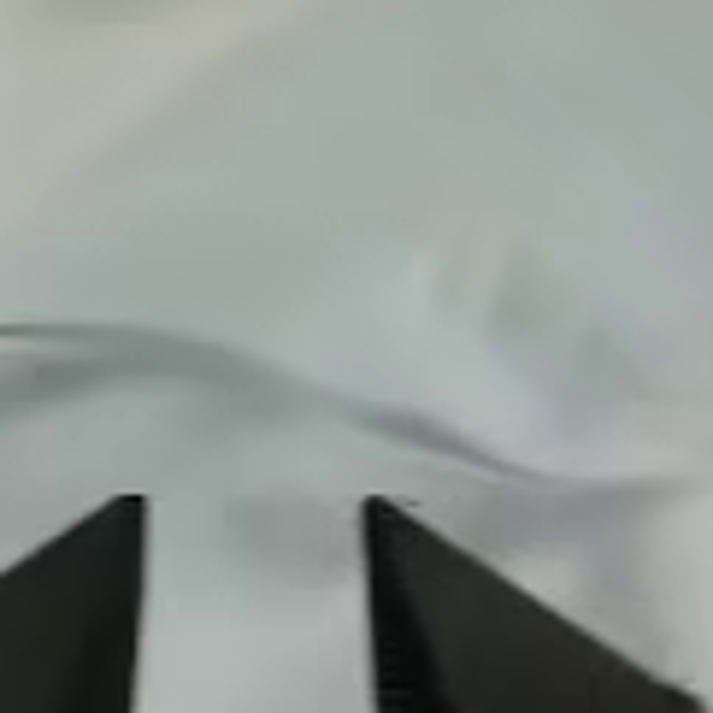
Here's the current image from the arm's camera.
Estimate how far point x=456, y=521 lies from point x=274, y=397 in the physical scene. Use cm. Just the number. 4.5
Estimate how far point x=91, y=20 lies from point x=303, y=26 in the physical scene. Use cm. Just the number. 3.2
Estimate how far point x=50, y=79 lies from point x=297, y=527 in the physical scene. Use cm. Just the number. 9.0
